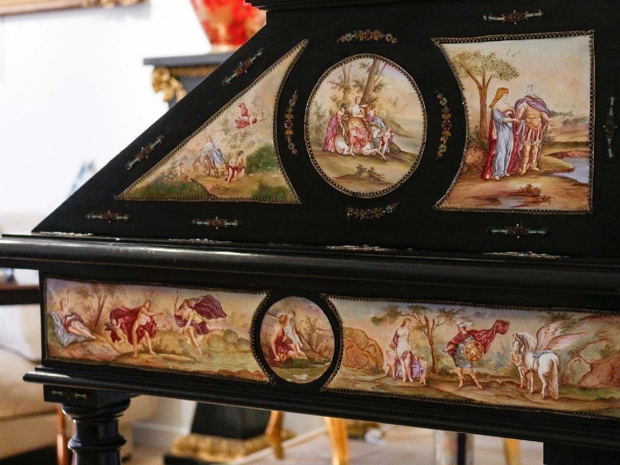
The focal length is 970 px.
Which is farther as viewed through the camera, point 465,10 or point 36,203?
point 36,203

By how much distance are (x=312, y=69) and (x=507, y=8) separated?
1.45ft

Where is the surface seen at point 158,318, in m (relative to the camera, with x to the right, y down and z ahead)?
(-0.36, 0.20, 2.29)

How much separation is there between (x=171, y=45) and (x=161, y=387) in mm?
3054

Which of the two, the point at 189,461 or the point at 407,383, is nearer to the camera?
the point at 407,383

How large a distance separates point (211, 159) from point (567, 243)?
0.83m

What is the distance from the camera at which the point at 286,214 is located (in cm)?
211

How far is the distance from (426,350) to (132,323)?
76 centimetres

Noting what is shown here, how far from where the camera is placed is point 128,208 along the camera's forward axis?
2.31 meters

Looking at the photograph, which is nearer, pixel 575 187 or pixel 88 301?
pixel 575 187

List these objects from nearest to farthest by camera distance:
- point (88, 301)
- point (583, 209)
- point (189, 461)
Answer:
point (583, 209) < point (88, 301) < point (189, 461)

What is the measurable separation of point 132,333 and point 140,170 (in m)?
0.39

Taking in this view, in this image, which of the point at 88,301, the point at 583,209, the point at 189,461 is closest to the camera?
the point at 583,209

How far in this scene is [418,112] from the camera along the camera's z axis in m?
1.98

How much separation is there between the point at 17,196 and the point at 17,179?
0.32 ft

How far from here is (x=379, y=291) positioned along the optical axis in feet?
6.53

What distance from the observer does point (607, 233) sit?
5.83 feet

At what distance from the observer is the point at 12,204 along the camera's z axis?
18.7 ft

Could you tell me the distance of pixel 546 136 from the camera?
186 centimetres

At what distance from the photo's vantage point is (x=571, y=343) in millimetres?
1820

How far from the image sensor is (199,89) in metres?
2.21

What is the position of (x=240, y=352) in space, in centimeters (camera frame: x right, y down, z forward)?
(-16, 27, 220)

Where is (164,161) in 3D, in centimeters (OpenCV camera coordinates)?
(-34, -16, 226)
